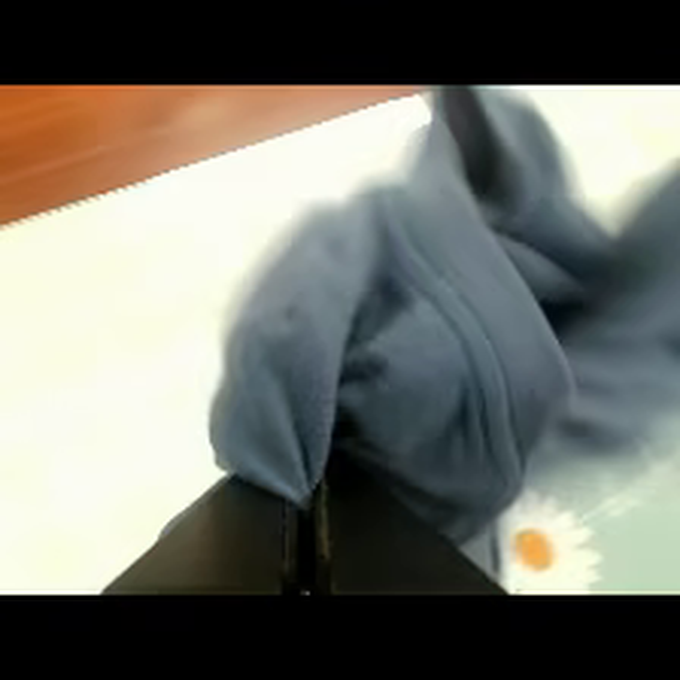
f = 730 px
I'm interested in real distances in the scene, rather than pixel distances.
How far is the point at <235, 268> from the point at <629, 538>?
451 mm
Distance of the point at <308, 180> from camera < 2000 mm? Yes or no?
Yes
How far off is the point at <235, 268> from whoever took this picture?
717 mm
